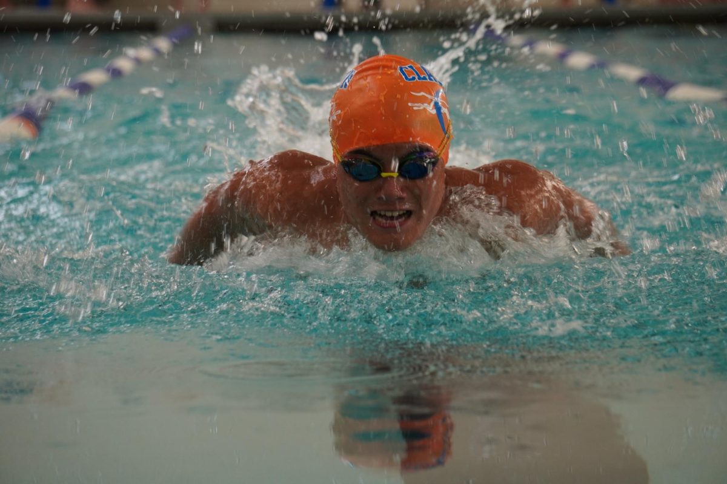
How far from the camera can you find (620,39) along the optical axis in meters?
8.29

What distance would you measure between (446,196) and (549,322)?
76cm

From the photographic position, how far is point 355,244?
263cm

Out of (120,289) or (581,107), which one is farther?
(581,107)

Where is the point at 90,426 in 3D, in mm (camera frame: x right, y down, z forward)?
(-544, 369, 1549)

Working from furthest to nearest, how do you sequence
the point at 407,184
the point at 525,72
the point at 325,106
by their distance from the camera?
1. the point at 525,72
2. the point at 325,106
3. the point at 407,184

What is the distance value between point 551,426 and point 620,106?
4.63 meters

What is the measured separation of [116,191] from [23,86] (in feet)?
11.4

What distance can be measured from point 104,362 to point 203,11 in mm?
8919

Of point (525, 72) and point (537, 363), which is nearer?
point (537, 363)

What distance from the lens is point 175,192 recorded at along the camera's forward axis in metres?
3.96

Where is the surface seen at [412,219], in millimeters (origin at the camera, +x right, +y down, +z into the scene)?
(154, -71, 2428)

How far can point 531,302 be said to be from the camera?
216cm

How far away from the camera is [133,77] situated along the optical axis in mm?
7020

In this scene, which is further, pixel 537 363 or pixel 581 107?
pixel 581 107

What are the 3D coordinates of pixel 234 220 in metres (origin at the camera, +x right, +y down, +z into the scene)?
(-0.46, -0.08, 2.80)

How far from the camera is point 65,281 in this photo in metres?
2.49

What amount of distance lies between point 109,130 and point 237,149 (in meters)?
1.10

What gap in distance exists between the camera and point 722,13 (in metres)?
8.55

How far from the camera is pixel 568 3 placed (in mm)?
10820

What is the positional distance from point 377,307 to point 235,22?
25.4 feet

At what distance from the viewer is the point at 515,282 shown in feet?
7.70

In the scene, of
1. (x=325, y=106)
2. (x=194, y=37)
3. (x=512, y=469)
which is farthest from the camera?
(x=194, y=37)
